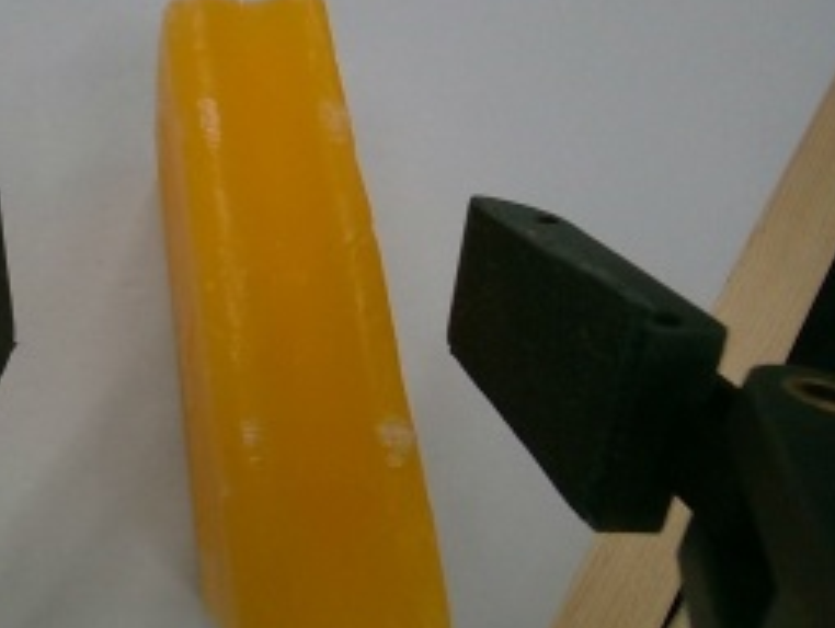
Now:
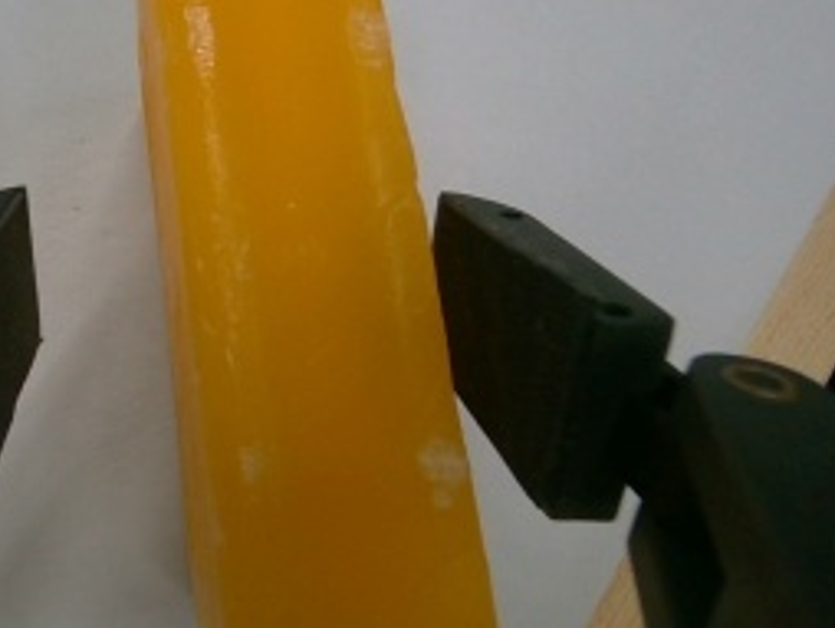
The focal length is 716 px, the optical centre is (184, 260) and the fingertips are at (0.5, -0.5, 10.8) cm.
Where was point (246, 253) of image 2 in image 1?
[245, 277]
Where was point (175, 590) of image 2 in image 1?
[185, 591]
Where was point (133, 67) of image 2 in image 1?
[150, 146]
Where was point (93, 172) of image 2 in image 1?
[115, 233]
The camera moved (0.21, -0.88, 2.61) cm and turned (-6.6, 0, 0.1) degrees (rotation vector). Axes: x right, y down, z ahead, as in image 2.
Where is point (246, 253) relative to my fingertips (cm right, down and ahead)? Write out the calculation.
Same point in image 1: (245, 277)
Lens distortion: small
With the camera's turn undone = (245, 277) rotated by (6.6, 0, -0.1) degrees = (245, 194)
Disparity in y = 194 - 253 = -59 px
Pixels from centre = 194 - 260 = -66 px
Depth = (focal length * move down - pixels from centre * move ahead) / disparity = (716 * (-0.88) - (-66) * 2.61) / (-59) = (-630.08 - (-172.26)) / (-59) = -457.82 / (-59) = 7.8 cm
Right of the camera = (x - centre x) * depth / focal length = (246 - 184) * 7.8 / 716 = 0.7 cm
Down from the camera = (y - centre y) * depth / focal length = (253 - 260) * 7.8 / 716 = -0.1 cm
From the fingertips = (right, down, depth) - fingertips = (0.7, -0.1, 7.8) - (0.5, -0.5, 10.8) = (0.2, 0.4, -3.0) cm
Between the fingers? maybe
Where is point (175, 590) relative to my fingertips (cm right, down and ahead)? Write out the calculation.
Same point in image 1: (185, 591)
Lens distortion: small
With the camera's turn undone = (185, 591) rotated by (6.6, 0, -0.1) degrees = (185, 496)
Disparity in y = 496 - 590 = -94 px
Pixels from centre = 496 - 260 = 236 px
Depth = (focal length * move down - pixels from centre * move ahead) / disparity = (716 * (-0.88) - 236 * 2.61) / (-94) = (-630.08 - 615.96) / (-94) = -1246.04 / (-94) = 13.3 cm
Right of the camera = (x - centre x) * depth / focal length = (175 - 184) * 13.3 / 716 = -0.2 cm
Down from the camera = (y - centre y) * depth / focal length = (590 - 260) * 13.3 / 716 = 6.1 cm
From the fingertips = (right, down, depth) - fingertips = (-0.2, 6.1, 13.3) - (0.5, -0.5, 10.8) = (-0.7, 6.6, 2.5) cm
Between the fingers? no
